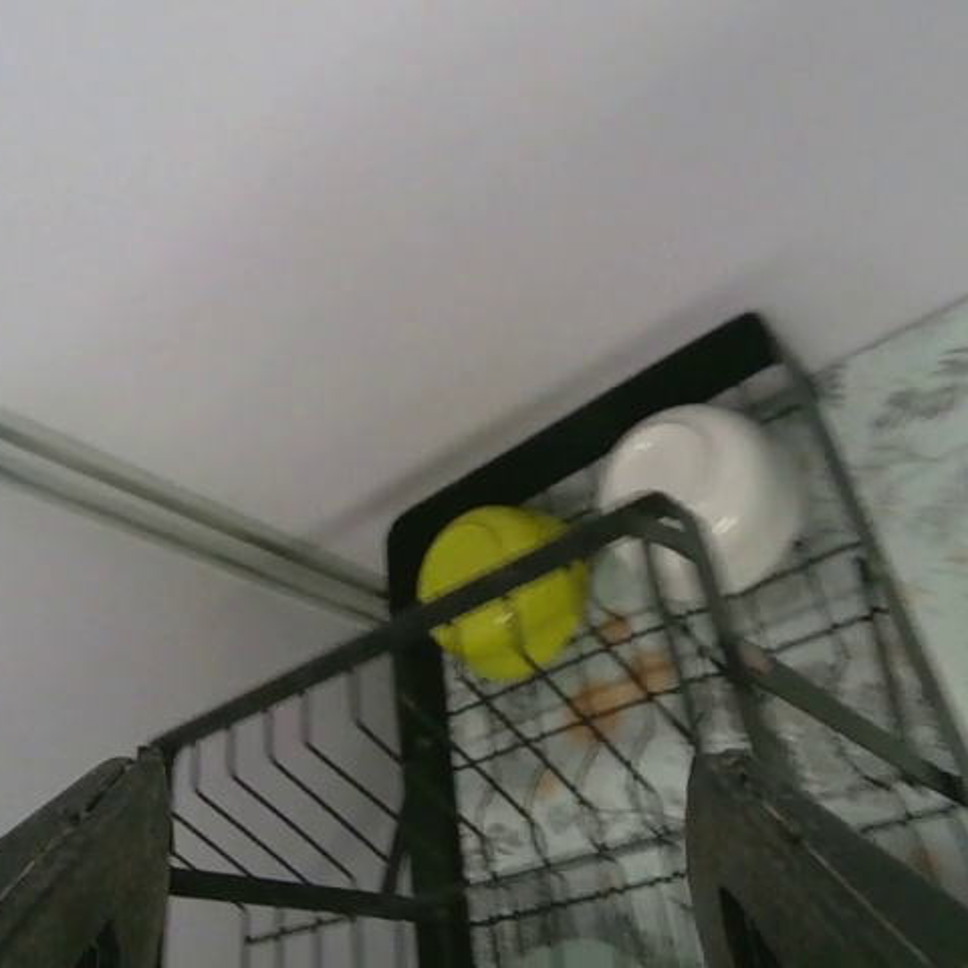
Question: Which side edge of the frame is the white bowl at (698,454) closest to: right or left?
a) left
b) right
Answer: b

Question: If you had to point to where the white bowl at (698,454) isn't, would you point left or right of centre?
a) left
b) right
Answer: a

